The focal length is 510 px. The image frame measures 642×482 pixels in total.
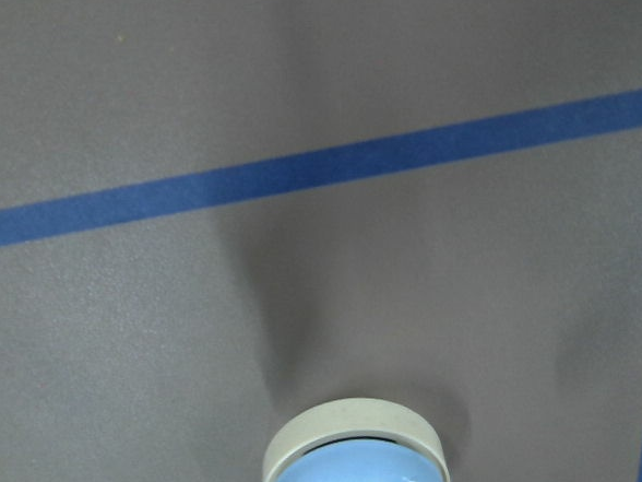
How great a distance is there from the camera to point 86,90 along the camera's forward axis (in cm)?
13.2

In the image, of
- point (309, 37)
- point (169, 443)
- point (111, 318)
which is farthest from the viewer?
point (169, 443)

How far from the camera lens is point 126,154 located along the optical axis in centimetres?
13.9

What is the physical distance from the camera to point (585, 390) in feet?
0.595

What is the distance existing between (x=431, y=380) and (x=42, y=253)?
5.20 inches

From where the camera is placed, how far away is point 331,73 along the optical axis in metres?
0.133

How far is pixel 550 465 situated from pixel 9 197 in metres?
0.211

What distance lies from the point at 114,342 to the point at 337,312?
2.87 inches

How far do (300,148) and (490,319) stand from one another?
8.5 centimetres

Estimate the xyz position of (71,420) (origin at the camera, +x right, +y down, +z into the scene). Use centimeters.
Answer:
(-8.7, 6.3, 17.7)

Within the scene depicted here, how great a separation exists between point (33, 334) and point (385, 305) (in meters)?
0.113

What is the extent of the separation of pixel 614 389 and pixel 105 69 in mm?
195

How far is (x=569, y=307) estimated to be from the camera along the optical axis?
166 millimetres

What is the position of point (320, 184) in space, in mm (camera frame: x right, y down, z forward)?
(0, -16, 145)

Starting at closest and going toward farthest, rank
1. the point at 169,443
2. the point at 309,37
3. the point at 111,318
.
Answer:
the point at 309,37
the point at 111,318
the point at 169,443

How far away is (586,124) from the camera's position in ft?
0.461

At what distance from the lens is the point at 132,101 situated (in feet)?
0.437

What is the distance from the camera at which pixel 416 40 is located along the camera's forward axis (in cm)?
13.0

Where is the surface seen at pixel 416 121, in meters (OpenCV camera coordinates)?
(0.026, -0.033, 0.139)

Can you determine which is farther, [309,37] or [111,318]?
[111,318]

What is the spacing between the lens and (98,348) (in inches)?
6.50

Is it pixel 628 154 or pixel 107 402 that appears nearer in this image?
pixel 628 154

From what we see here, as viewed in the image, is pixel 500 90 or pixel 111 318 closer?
pixel 500 90
